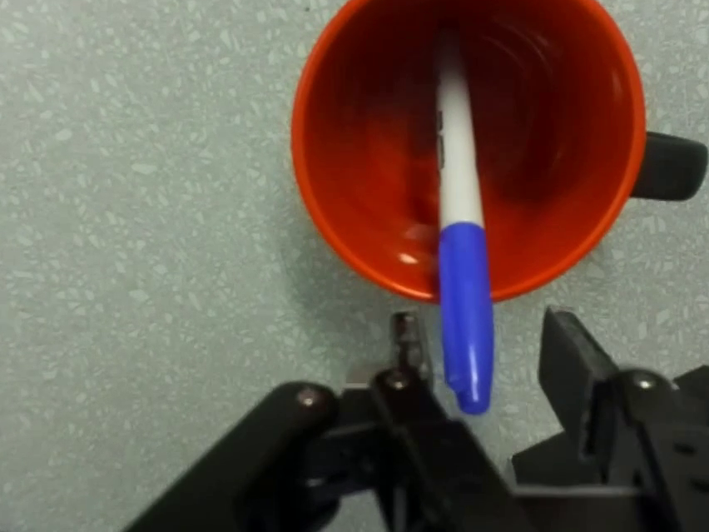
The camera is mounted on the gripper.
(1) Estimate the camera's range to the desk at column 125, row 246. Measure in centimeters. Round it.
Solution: 27
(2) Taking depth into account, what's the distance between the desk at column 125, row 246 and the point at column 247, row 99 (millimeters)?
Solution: 87
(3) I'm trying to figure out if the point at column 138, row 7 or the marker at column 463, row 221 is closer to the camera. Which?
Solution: marker at column 463, row 221
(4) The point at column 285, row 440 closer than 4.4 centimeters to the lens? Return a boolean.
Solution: false
